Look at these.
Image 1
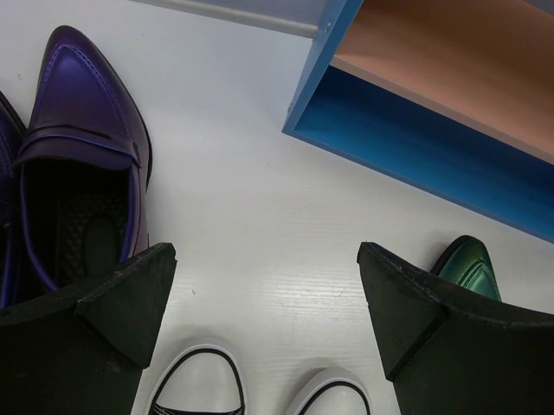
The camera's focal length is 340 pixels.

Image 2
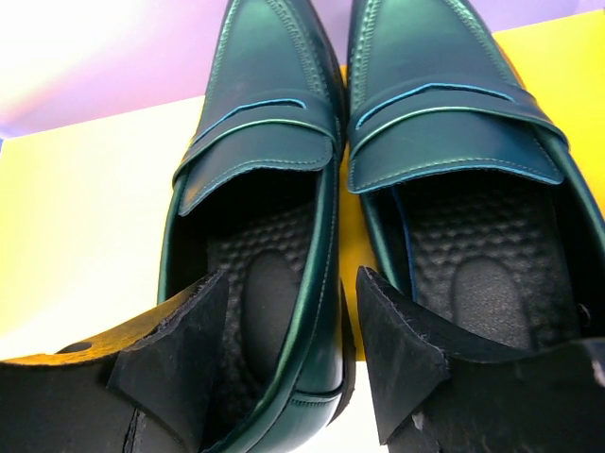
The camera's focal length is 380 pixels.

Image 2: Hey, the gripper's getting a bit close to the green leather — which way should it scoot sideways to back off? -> left
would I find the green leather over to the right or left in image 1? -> right
